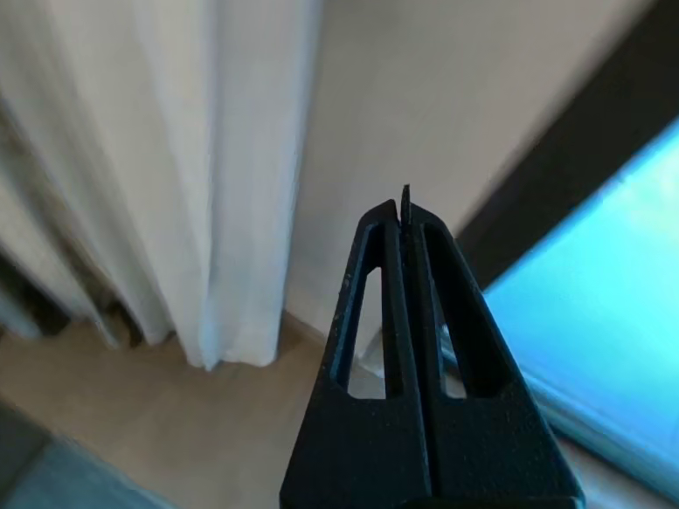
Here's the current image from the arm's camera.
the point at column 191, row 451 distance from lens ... 107.6 cm
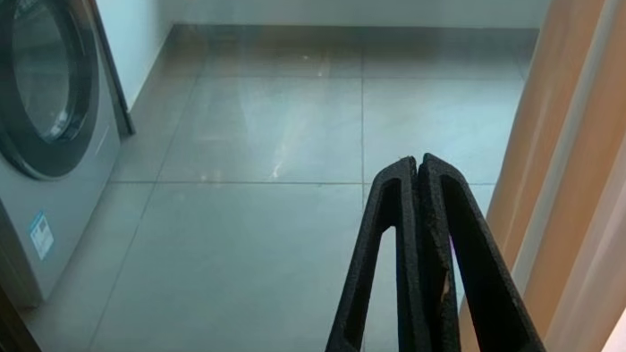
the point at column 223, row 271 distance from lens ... 140.5 cm
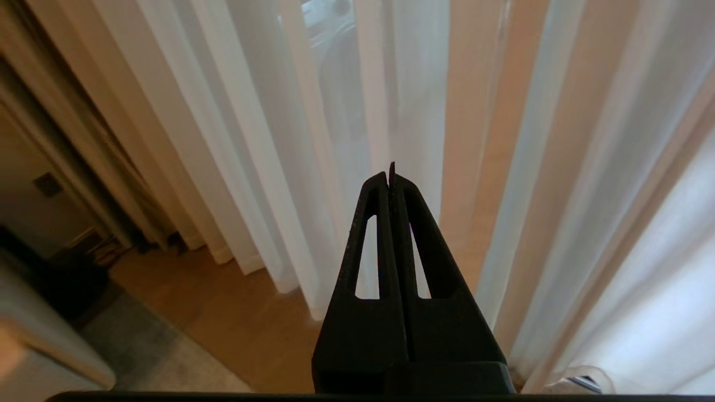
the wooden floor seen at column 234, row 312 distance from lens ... 128.6 cm
